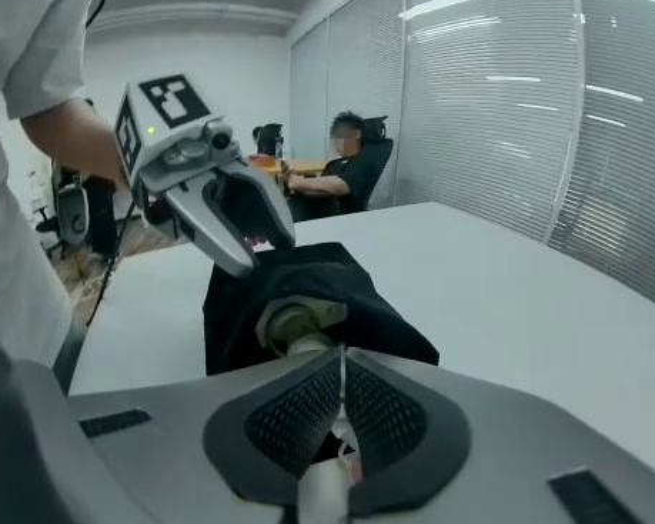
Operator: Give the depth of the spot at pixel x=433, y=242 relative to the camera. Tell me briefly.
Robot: In camera coordinates, the spot at pixel x=433, y=242 has a depth of 46.5cm.
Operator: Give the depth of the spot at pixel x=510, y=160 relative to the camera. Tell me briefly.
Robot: In camera coordinates, the spot at pixel x=510, y=160 has a depth of 78.7cm.
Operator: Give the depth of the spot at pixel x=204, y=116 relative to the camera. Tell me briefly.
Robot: In camera coordinates, the spot at pixel x=204, y=116 has a depth of 16.3cm.
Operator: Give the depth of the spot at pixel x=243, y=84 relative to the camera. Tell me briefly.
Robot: In camera coordinates, the spot at pixel x=243, y=84 has a depth of 238.4cm.
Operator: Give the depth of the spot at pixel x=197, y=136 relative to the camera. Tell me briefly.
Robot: In camera coordinates, the spot at pixel x=197, y=136 has a depth of 16.7cm.
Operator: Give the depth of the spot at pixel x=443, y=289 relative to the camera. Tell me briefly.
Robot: In camera coordinates, the spot at pixel x=443, y=289 has a depth of 31.8cm.
